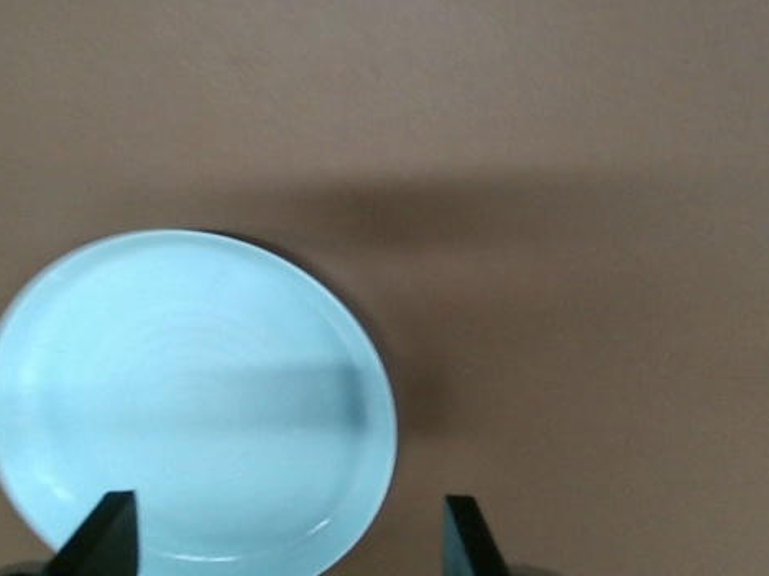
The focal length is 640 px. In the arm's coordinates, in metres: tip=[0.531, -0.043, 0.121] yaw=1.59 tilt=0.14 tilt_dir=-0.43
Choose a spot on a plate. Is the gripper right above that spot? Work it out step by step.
Plate: at (178, 368)
Where the gripper would land: (327, 356)
Error right in the picture ≈ -0.069 m
Error up in the picture ≈ -0.008 m
Picture right, in the arm's axes = (cos(yaw), sin(yaw)) = (cos(1.59), sin(1.59)) = (-0.019, 1.000)
Picture up, in the arm's axes = (-sin(yaw), cos(yaw)) = (-1.000, -0.019)
Move = error right * picture right + error up * picture up = -0.069 * (-0.019, 1.000) + (-0.008) * (-1.000, -0.019) = (0.009, -0.069) m
Goal = tip + move = (0.531, -0.043) + (0.009, -0.069) = (0.540, -0.112) m
Distance to move = sqrt(0.009^2 + (-0.069)^2) = 0.070 m
Lined up (within 0.02 m)? 0.070 >= 0.02, so no
